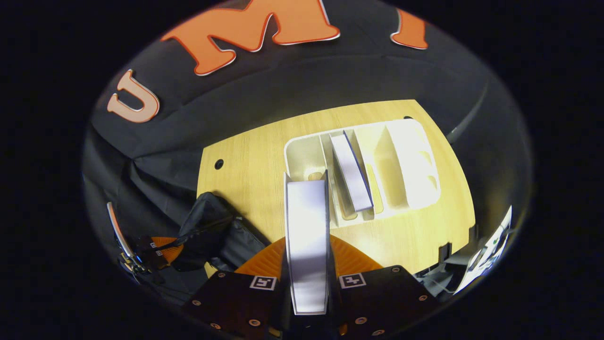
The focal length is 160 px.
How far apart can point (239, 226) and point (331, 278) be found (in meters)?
0.432

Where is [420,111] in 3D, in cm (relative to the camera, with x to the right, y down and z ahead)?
(52.6, -31.7, 46.3)

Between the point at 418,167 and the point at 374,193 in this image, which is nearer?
the point at 418,167

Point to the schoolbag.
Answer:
[213, 234]

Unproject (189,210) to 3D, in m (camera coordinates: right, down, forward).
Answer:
(-0.691, 0.249, 0.707)

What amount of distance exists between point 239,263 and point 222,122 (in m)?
0.606

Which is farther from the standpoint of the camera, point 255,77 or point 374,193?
point 374,193

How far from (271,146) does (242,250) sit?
450 mm

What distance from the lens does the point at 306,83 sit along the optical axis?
393mm

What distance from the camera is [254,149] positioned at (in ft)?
1.974

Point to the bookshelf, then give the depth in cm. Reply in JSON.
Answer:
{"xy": [411, 160], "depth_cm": 28.3}

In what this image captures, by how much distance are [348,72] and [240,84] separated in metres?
0.325

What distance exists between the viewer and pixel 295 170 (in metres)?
0.379

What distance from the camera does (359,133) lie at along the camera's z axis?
33.3 cm

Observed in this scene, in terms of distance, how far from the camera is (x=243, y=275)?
0.064m

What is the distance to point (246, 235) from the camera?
420 millimetres

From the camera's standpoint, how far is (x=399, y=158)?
28.8 cm

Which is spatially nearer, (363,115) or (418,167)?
(418,167)

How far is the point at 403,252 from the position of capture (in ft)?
1.068
